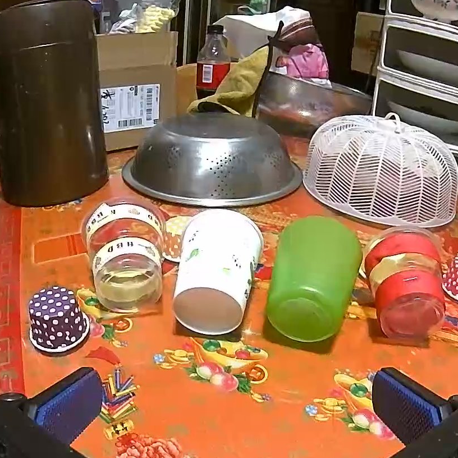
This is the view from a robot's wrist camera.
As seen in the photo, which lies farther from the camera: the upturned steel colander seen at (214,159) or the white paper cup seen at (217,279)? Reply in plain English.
Of the two, the upturned steel colander seen at (214,159) and the white paper cup seen at (217,279), the farther is the upturned steel colander.
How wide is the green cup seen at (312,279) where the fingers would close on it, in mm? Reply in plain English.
The green cup seen at (312,279) is roughly 63 millimetres across.
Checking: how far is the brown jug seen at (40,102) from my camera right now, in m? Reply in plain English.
The distance between the lens and the brown jug seen at (40,102) is 0.427 metres.
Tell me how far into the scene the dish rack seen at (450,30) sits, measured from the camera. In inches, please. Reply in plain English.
Relative to the camera, the dish rack seen at (450,30) sits at a depth of 19.3 inches.
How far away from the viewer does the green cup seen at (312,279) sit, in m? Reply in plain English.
The camera sees the green cup seen at (312,279) at a depth of 0.293 metres.
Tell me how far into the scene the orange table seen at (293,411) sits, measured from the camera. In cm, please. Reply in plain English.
The depth of the orange table seen at (293,411) is 26.8 centimetres.
